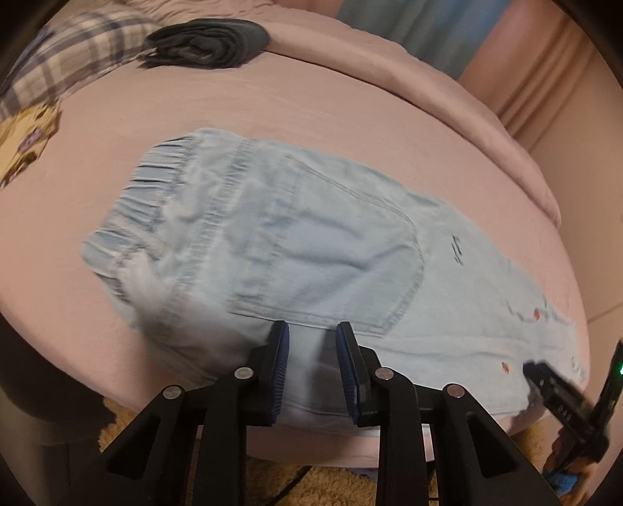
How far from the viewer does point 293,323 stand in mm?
124

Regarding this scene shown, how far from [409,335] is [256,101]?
0.994 ft

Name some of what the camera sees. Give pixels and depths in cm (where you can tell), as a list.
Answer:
- pants (292, 234): 13.9 cm
- plaid cloth (70, 58)

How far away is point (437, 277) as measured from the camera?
6.87 inches

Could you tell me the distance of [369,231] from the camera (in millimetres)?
159

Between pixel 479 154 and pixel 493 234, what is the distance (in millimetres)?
385

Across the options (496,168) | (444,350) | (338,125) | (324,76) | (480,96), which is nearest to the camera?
(444,350)

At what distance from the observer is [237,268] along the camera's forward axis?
12.4 cm

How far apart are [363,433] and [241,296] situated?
0.102 m

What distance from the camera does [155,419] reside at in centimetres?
4.9

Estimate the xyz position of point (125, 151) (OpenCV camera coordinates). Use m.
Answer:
(-0.169, -0.104, 0.150)

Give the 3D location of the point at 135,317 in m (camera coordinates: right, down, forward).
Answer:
(-0.095, 0.028, 0.101)

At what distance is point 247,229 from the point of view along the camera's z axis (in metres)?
0.134

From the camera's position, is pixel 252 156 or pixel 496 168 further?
pixel 496 168

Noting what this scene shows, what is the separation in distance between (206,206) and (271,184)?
0.045 meters

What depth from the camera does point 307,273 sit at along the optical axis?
0.440ft

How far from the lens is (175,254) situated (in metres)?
0.118

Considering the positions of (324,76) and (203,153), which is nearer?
(203,153)
